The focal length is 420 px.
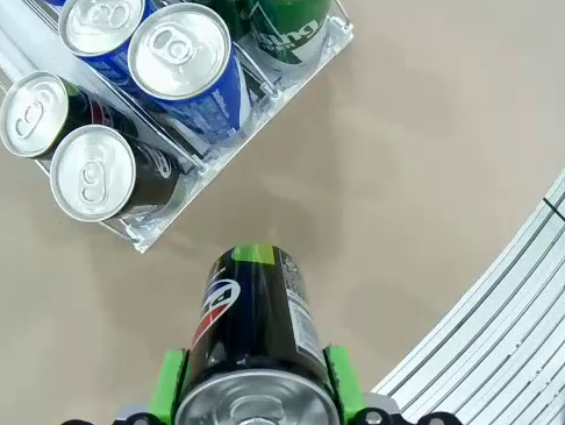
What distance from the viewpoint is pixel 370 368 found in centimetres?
33.1

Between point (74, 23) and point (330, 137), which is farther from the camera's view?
point (330, 137)

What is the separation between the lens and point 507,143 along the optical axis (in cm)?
33.0

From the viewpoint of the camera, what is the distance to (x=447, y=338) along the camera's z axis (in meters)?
0.469

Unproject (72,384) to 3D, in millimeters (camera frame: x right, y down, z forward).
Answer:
(-196, 160, 335)

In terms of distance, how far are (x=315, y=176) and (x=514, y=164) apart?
179mm

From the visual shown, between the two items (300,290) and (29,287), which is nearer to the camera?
(300,290)

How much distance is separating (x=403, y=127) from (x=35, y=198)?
32.9 cm

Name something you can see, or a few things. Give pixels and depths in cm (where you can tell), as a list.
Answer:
- white rack (157, 219)
- black can (251, 358): 11.1 cm
- dispenser (213, 165): 32.4 cm
- table (442, 129): 33.1 cm

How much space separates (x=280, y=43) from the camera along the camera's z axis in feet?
0.811

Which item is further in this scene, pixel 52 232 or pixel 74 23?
pixel 52 232

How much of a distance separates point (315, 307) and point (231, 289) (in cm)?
19.0

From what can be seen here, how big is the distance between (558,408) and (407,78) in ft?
1.659

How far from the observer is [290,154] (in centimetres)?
33.2

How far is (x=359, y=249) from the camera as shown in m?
0.332

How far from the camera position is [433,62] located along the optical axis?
1.085 feet

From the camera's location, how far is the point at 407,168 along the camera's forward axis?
1.086 ft

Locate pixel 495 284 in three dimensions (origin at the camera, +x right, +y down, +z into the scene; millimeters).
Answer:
(265, 85, 467)
